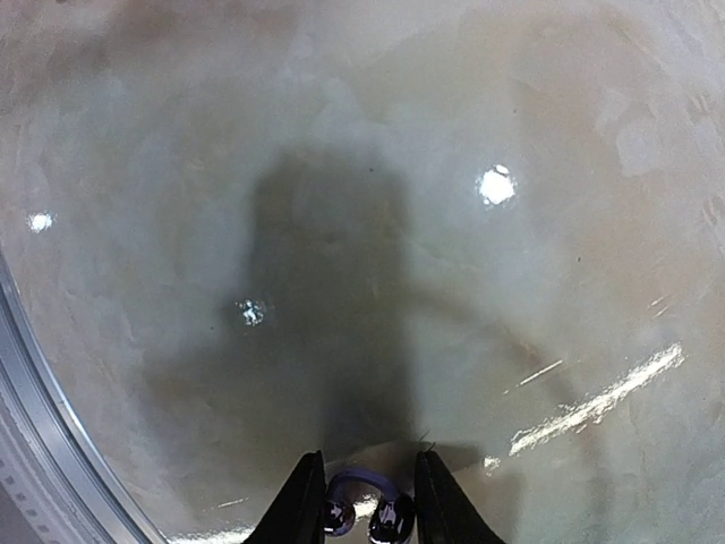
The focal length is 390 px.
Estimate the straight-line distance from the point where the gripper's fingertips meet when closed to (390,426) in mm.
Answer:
13

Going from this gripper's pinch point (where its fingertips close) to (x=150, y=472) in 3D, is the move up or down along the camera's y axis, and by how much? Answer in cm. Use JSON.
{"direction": "down", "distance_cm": 1.9}

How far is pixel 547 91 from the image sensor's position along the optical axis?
0.078 m

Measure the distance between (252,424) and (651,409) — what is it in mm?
115

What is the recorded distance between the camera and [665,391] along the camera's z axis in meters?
0.083

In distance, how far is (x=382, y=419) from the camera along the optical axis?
3.72 inches

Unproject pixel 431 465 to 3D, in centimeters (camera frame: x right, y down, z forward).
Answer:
(1.6, 4.6, 8.3)

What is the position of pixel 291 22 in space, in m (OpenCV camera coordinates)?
(-0.018, -0.063, 0.083)

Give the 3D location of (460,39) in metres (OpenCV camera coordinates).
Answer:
(0.023, -0.055, 0.079)

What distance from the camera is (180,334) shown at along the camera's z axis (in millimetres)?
99

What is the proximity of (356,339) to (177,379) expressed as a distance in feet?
0.183

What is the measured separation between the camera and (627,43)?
72 millimetres

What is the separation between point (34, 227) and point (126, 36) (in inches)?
2.89

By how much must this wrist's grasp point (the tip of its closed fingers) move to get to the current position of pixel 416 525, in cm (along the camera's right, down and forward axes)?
(1.4, 2.2, 0.3)

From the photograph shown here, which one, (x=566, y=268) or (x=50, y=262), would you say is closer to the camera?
(x=566, y=268)

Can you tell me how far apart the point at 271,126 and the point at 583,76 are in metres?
0.078

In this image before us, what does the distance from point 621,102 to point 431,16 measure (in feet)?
0.170

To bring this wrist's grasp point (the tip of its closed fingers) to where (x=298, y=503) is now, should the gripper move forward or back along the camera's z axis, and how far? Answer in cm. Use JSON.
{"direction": "back", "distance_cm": 2.5}

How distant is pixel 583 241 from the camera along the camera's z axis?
0.082 m

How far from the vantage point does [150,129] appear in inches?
3.61

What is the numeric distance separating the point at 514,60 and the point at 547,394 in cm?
8.3

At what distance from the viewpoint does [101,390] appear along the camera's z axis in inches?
4.23

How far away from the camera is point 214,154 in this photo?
9.0cm
